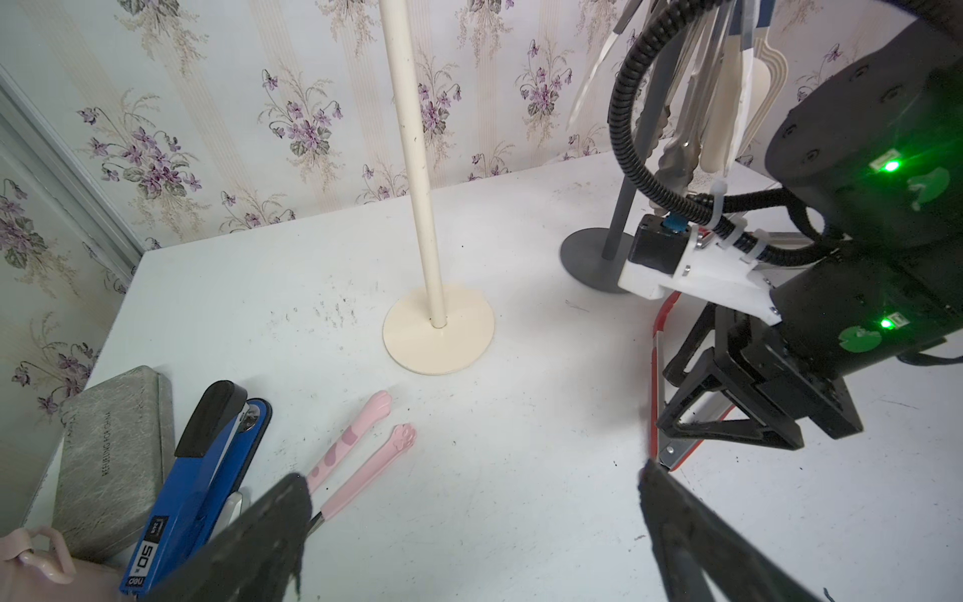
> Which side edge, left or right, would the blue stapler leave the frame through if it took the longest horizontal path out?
right
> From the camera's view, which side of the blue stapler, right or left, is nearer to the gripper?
right
